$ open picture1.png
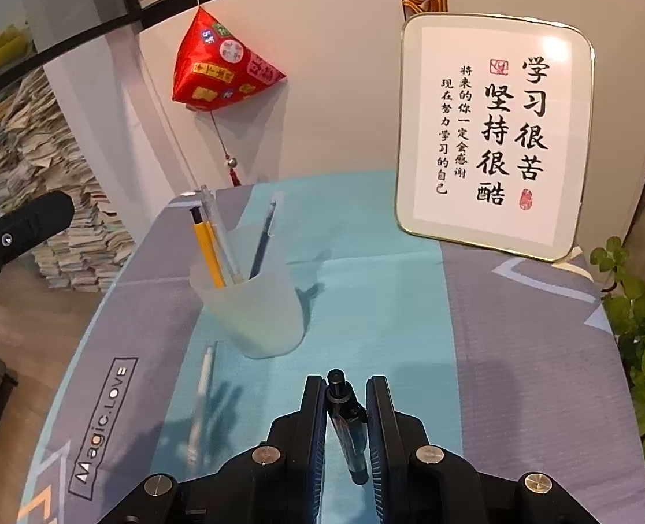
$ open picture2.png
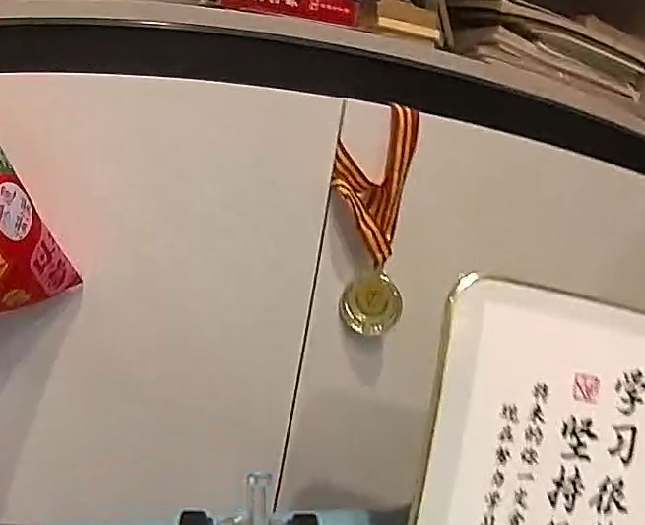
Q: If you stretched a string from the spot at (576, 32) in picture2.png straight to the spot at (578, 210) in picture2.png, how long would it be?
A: 26 cm
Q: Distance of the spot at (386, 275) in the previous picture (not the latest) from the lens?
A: 34 cm
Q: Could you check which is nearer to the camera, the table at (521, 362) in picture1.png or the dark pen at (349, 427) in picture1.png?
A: the dark pen
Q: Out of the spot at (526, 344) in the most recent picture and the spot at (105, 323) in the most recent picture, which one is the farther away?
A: the spot at (105, 323) in the most recent picture
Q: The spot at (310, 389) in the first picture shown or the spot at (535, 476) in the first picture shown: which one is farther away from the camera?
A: the spot at (310, 389) in the first picture shown
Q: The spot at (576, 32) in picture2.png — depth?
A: 73 cm
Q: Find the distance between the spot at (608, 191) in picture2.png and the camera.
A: 68 cm
